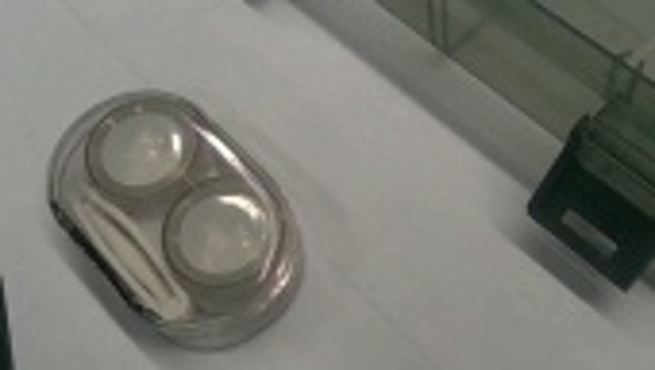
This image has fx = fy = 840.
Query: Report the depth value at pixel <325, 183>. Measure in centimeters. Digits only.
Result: 19.8
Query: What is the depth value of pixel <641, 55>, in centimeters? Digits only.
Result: 15.1
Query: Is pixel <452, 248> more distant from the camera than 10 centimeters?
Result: Yes.
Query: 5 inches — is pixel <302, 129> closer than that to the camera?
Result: No.
